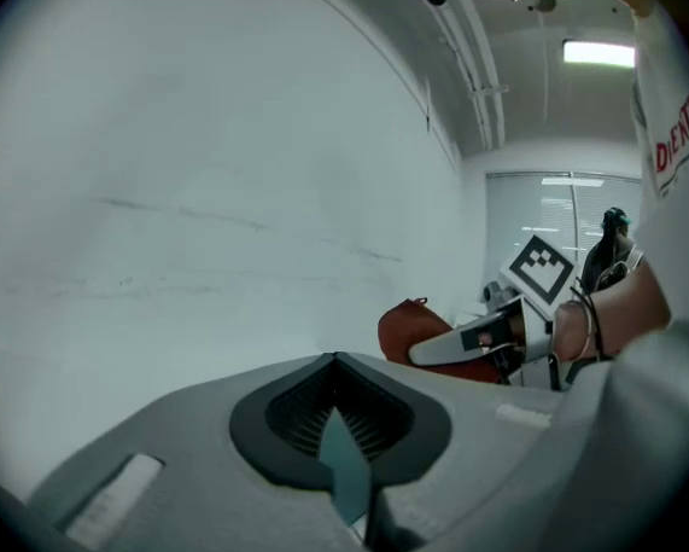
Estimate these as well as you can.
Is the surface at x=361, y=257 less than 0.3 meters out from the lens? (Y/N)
N

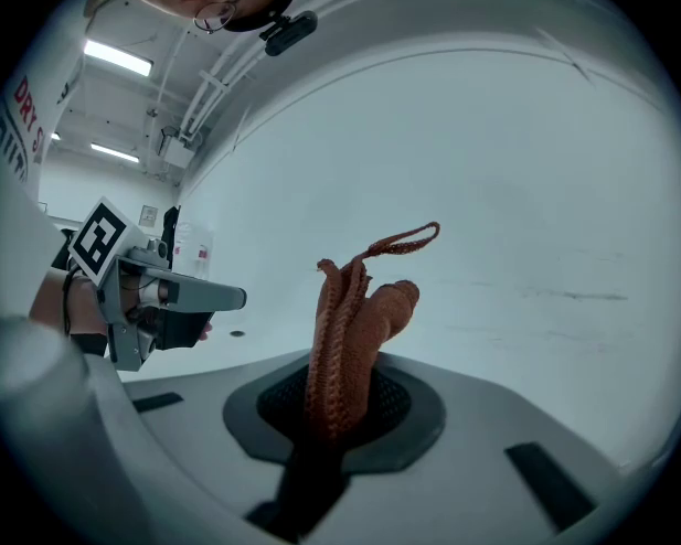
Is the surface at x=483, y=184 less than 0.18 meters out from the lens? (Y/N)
N

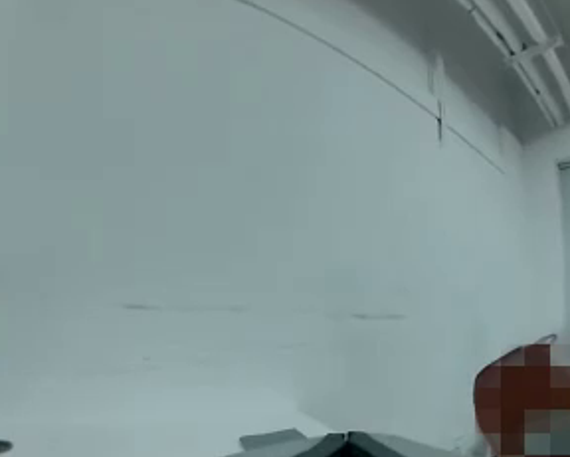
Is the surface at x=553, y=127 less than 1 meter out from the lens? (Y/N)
N

